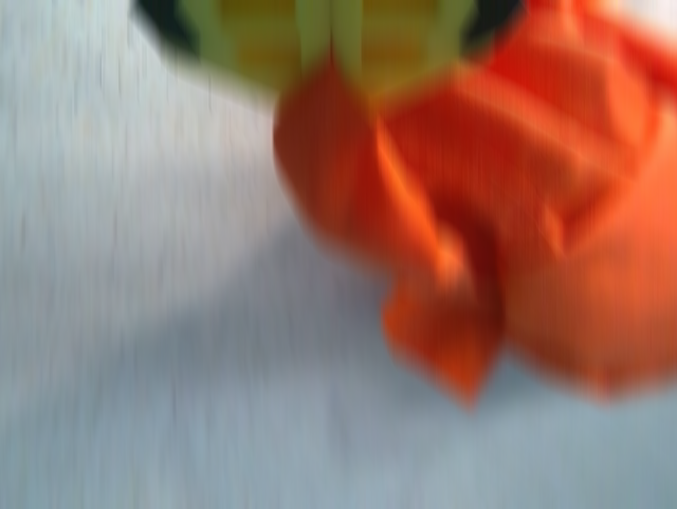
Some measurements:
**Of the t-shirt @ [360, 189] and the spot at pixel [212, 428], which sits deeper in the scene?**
spot at pixel [212, 428]

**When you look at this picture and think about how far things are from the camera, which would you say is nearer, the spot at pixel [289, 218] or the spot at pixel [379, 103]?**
spot at pixel [379, 103]

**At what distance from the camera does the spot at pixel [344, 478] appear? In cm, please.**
26.9

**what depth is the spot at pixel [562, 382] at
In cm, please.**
30.0

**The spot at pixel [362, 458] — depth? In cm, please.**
26.9

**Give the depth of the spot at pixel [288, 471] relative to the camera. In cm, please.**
25.8

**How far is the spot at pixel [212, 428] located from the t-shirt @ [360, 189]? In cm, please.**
20.9

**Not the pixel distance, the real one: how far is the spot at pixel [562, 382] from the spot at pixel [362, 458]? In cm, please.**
15.6

